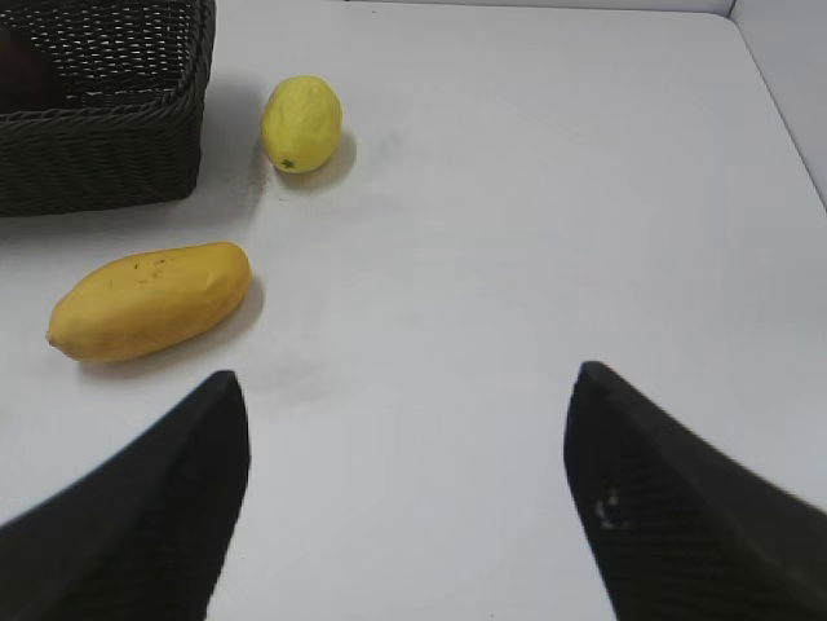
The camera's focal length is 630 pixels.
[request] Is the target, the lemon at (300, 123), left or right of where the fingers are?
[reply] Left.
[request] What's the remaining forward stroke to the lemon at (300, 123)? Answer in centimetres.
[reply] 37.3cm.
